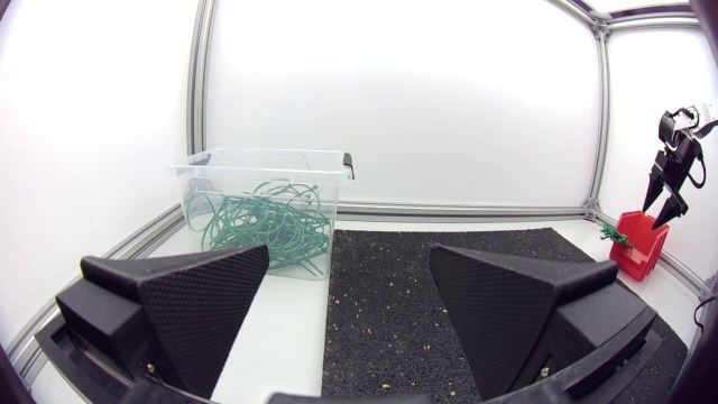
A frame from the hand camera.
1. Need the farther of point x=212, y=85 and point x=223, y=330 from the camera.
Point x=212, y=85.
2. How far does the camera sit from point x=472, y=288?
6.9 centimetres.
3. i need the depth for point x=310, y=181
30.5 centimetres.
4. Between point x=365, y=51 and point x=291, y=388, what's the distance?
63.5 centimetres.
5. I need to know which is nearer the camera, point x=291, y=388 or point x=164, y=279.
Point x=164, y=279.
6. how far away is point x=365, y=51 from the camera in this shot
54.5 centimetres.
